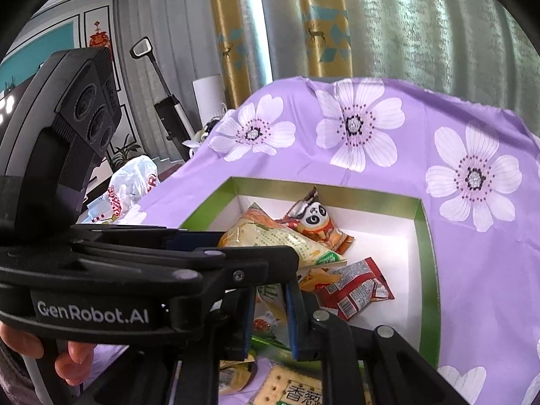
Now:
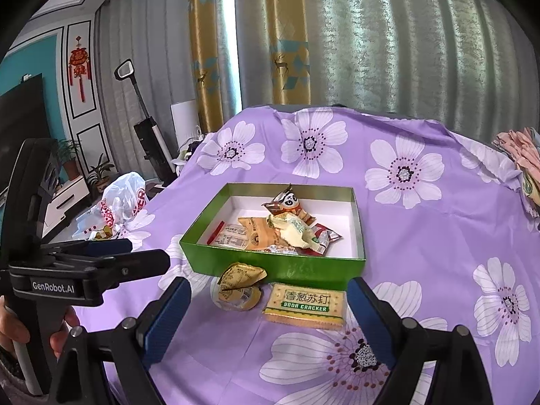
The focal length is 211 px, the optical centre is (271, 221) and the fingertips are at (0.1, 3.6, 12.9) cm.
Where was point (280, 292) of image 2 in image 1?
[280, 382]
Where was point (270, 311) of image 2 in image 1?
out of view
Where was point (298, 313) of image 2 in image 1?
out of view
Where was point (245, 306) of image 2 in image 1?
[223, 392]
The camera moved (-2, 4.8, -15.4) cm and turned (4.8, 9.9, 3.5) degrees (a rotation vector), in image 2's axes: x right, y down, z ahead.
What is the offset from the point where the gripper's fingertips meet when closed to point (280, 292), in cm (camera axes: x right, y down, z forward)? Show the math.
Match in image 1: (280, 382)
Lens distortion: too large to triangulate
Depth ≈ 28.0 cm
Right of the camera ≈ 1.3 cm
Down from the camera ≈ 9.7 cm
From the fingertips = (right, down, depth) - fingertips = (1.3, 9.7, 28.0) - (0.1, 3.6, 12.9) = (1.2, 6.1, 15.1) cm
Would closing now pinch that exact spot? no
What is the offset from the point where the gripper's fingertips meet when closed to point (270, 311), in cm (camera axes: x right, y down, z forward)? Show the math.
Match in image 1: out of view, so can't triangulate
Depth ≈ 25.5 cm
Right of the camera ≈ -0.2 cm
Down from the camera ≈ 11.6 cm
From the fingertips = (right, down, depth) - fingertips = (-0.2, 11.6, 25.5) - (0.1, 3.6, 12.9) = (-0.3, 8.0, 12.6) cm
Would closing now pinch that exact spot? no
